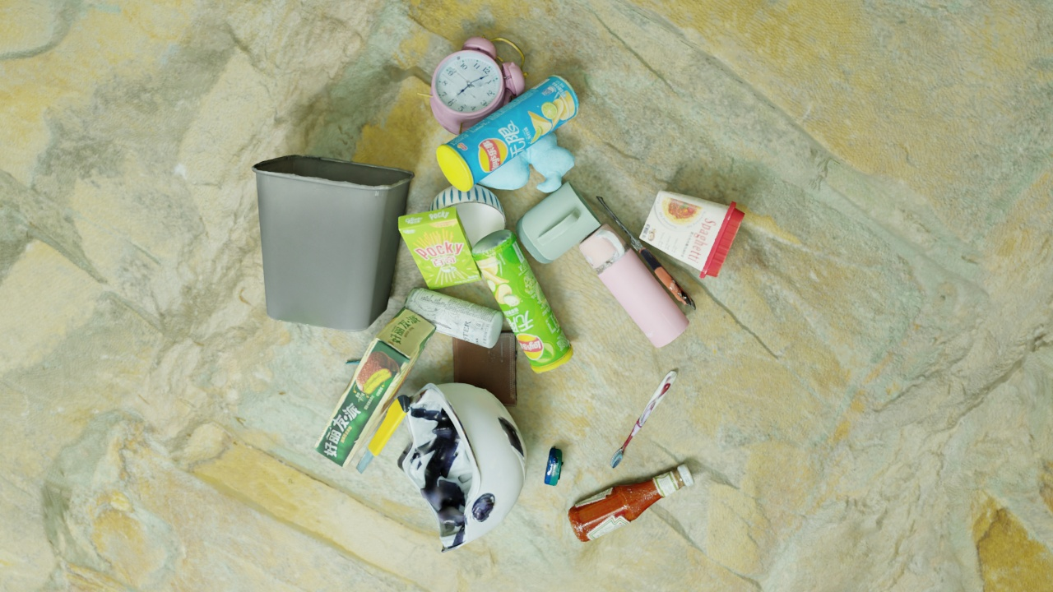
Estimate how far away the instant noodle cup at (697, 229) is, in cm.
109.7
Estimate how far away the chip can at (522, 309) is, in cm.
112.4
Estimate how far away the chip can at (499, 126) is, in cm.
105.8
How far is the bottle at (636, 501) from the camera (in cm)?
119.8
